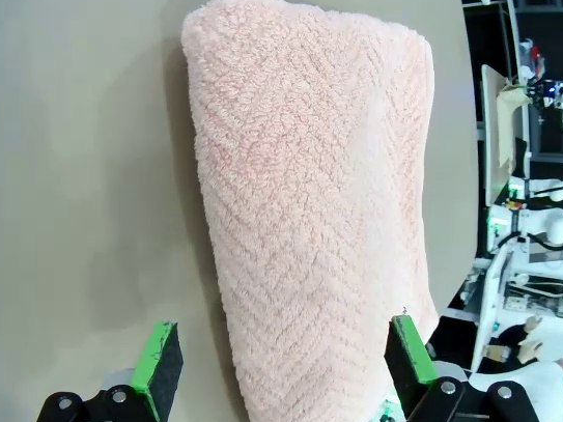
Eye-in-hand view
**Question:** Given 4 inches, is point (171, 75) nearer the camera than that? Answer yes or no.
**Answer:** no

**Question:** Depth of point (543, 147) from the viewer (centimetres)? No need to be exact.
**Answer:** Looks like 342 centimetres.

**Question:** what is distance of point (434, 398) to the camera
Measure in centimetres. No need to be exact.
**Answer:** That's 9 centimetres.

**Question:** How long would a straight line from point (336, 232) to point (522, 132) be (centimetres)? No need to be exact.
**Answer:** Somewhere around 306 centimetres.

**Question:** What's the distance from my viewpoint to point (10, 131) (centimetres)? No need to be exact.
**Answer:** Depth: 11 centimetres.

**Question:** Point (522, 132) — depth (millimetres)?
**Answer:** That's 2506 millimetres.

